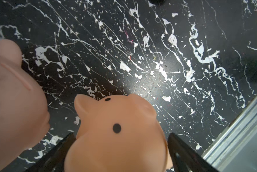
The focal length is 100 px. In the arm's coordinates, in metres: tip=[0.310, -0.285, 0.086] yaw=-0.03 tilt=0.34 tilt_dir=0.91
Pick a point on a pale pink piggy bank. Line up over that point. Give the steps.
Pale pink piggy bank: at (9, 96)
Going straight down, the gripper lands at: (122, 138)
Offset right in the image ≈ -0.092 m
Offset up in the image ≈ 0.043 m
Image right, in the arm's axes = (cos(yaw), sin(yaw)) = (cos(-0.03), sin(-0.03)) = (1.000, -0.030)
Image up, in the arm's axes = (-sin(yaw), cos(yaw)) = (0.030, 1.000)
Move = offset right × image right + offset up × image up = -0.092 × (1.000, -0.030) + 0.043 × (0.030, 1.000) = (-0.091, 0.046) m
Target = tip + move = (0.310, -0.285) + (-0.091, 0.046) = (0.219, -0.239) m
Distance to move = √((-0.091)² + 0.046²) = 0.102 m
Lined up to begin with (within 0.02 m)? 0.102 ≥ 0.02, so no
